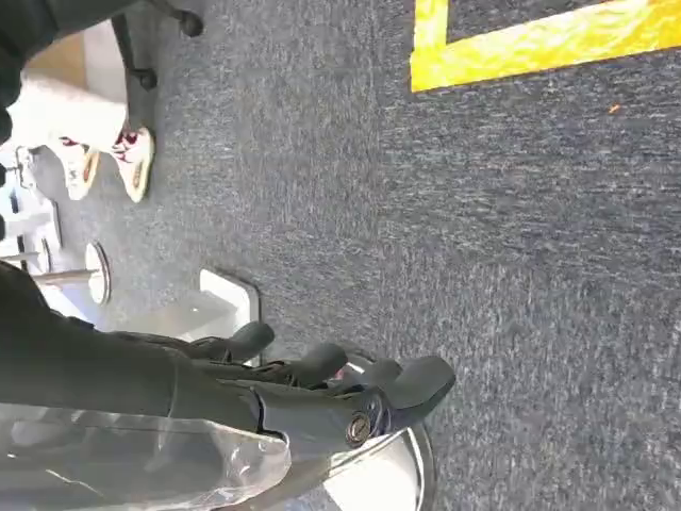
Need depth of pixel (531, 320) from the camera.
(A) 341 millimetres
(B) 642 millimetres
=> (B) 642 millimetres
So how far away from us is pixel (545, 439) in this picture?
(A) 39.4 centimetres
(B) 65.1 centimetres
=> (B) 65.1 centimetres
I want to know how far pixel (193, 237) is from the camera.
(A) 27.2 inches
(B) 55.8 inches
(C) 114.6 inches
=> (B) 55.8 inches
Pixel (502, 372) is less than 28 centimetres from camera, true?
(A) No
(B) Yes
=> (A) No
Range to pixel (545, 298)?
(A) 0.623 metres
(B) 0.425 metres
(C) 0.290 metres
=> (A) 0.623 metres
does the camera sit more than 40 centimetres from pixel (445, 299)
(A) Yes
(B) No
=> (A) Yes
